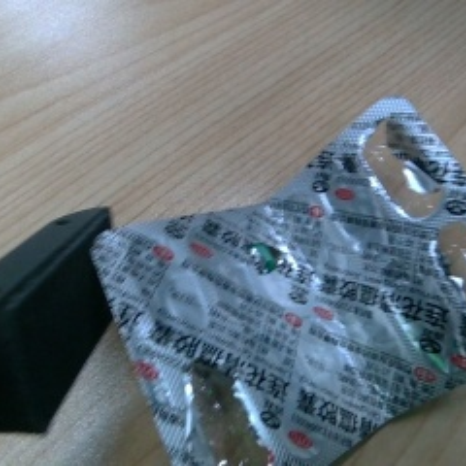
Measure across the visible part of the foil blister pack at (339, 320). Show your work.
Real span ≈ 5.7 cm
Edges: (278, 193), (387, 420)
Span in the image = √((387 - 278)² + (420 - 193)²) = 252 px
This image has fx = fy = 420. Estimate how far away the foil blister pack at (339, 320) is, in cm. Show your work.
Depth = focal length × real span / span in the image = 420 × 5.7 / 252 = 9.5 cm
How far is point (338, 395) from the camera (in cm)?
8.6
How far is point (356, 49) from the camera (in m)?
0.132
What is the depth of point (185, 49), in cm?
13.4
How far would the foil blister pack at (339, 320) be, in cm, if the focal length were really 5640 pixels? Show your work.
Depth = focal length × real span / span in the image = 5640 × 5.7 / 252 = 127.6 cm
